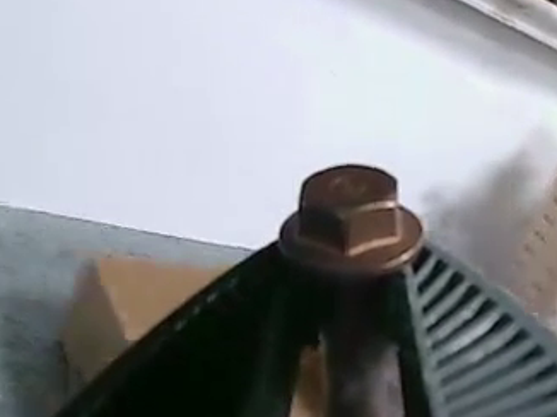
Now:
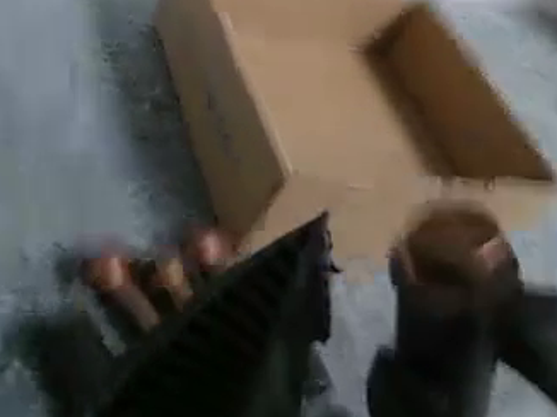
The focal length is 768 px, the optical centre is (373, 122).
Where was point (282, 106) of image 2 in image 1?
hidden
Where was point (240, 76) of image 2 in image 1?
hidden
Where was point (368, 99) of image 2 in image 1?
hidden
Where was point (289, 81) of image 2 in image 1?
hidden
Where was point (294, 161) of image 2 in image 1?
out of view
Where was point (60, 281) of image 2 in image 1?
out of view
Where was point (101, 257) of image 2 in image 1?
out of view
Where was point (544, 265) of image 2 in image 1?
out of view
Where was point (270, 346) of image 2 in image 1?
on the gripper
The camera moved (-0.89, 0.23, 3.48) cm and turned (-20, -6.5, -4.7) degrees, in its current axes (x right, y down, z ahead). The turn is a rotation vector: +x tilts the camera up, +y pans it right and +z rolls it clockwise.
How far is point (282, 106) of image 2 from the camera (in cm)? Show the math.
In image 1: hidden, so can't triangulate
Depth ≈ 38.7 cm
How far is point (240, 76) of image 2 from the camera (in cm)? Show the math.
In image 1: hidden, so can't triangulate
Depth ≈ 30.3 cm
